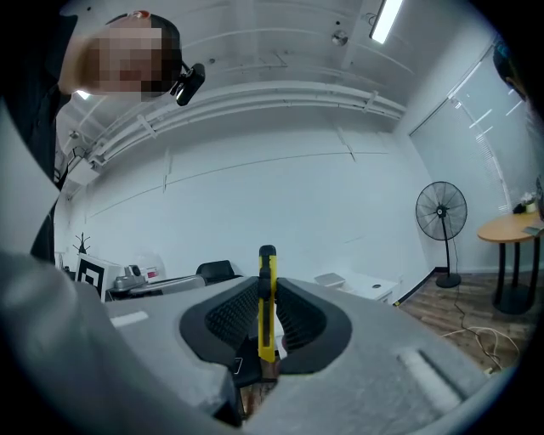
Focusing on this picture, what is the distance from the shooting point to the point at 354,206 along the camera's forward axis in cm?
125.9

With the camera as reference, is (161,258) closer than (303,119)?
Yes

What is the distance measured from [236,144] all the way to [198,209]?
0.872 m

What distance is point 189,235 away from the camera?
1.199 meters

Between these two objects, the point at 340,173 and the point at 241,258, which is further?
the point at 340,173

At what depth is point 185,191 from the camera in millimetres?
1291

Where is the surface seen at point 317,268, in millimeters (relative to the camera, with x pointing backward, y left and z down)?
(-1145, -464, 528)

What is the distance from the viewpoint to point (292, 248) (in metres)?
1.186

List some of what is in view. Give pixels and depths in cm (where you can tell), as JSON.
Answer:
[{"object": "slim yellow utility knife", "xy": [267, 297]}, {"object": "box", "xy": [330, 280], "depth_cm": 90.7}]

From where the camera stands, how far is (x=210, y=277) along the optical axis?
1.021 meters

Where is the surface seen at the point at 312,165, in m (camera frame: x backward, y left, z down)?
(-1.353, -0.482, -0.553)

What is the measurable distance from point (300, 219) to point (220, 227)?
2.594ft

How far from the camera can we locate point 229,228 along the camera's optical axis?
1218mm

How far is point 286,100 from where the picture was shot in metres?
1.165

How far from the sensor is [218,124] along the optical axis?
1482mm

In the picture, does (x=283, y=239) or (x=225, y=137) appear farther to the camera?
(x=225, y=137)

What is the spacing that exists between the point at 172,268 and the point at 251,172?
1.349 m

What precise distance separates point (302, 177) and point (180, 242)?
1469 mm
